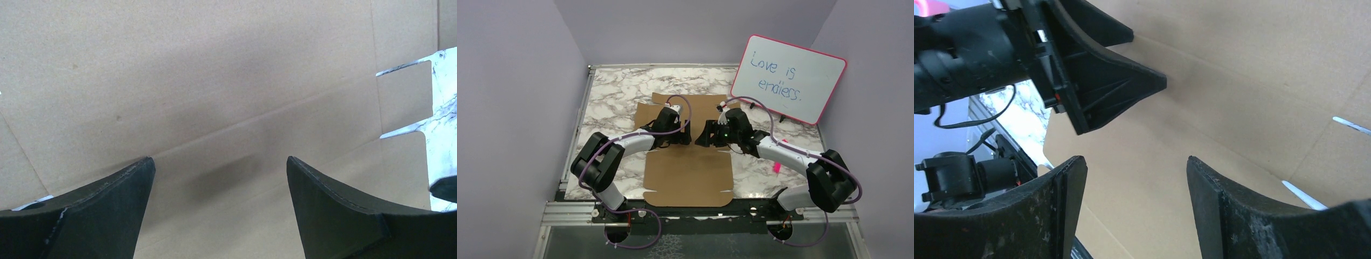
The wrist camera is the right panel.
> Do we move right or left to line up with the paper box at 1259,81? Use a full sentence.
To grasp the paper box at 1259,81, the jaws have to slide right.
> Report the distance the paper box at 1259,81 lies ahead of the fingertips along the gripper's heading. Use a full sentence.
Along where the gripper points, the separation between its tips and the paper box at 1259,81 is 70 mm.
